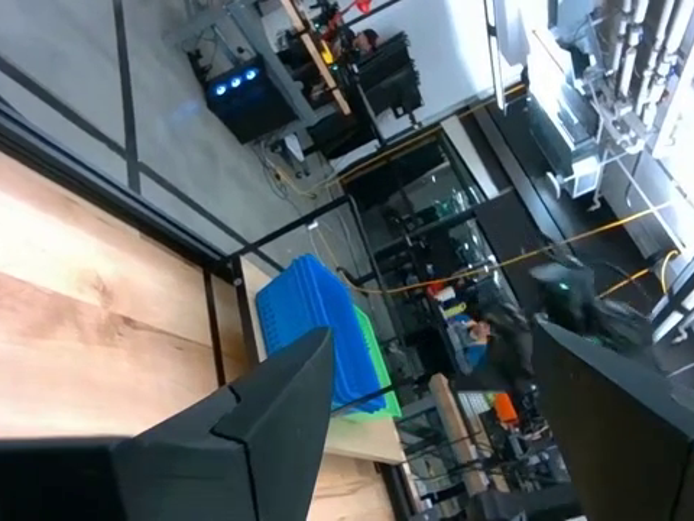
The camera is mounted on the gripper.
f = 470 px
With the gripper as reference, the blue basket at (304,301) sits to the left.
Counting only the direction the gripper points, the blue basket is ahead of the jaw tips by 30.9 cm.
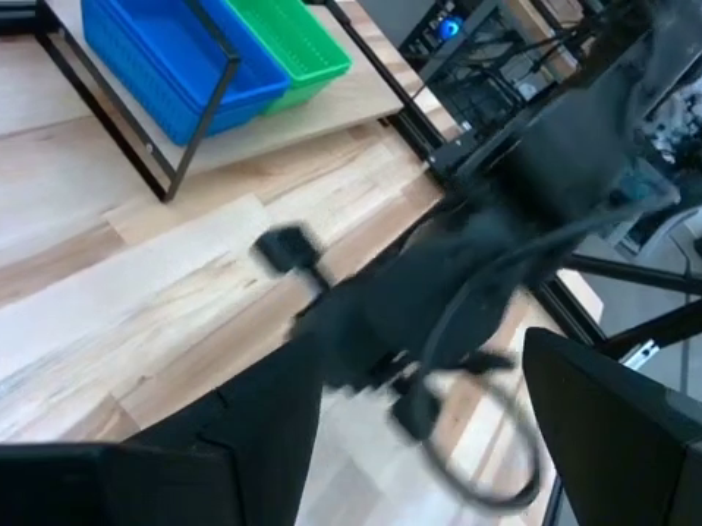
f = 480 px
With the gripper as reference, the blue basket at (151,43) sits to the left.
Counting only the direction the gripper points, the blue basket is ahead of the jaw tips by 30.4 cm.
